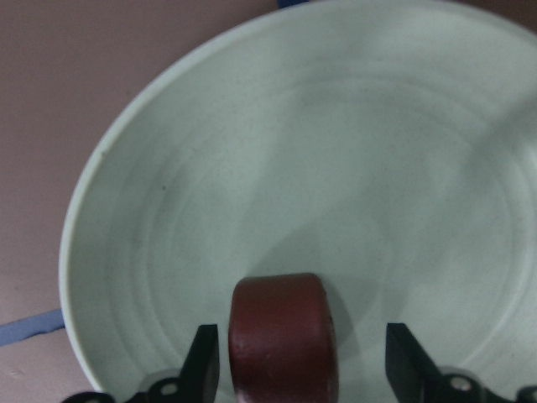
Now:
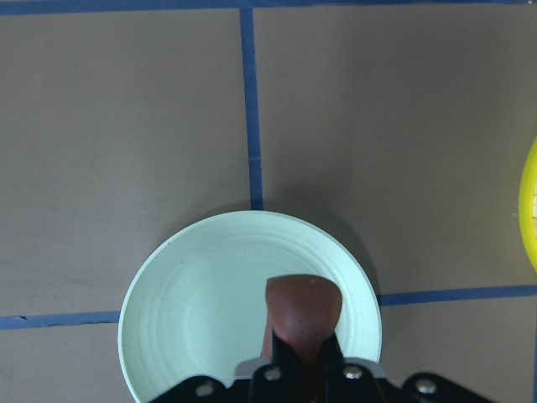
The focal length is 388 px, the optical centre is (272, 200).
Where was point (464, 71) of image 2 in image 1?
out of view
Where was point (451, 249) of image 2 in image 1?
out of view
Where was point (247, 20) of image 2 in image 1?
out of view
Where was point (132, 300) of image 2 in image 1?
[84, 292]
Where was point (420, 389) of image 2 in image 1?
on the gripper
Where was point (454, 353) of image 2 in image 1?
out of view
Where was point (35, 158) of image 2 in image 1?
out of view
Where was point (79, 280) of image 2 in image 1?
out of view
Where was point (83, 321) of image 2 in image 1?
[27, 332]
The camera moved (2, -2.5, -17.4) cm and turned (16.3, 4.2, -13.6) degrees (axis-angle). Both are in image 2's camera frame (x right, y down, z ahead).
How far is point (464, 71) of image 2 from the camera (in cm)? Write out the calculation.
In image 1: out of view, so can't triangulate
Depth ≈ 30.6 cm
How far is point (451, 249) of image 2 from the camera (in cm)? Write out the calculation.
In image 1: out of view, so can't triangulate
Depth ≈ 32.2 cm
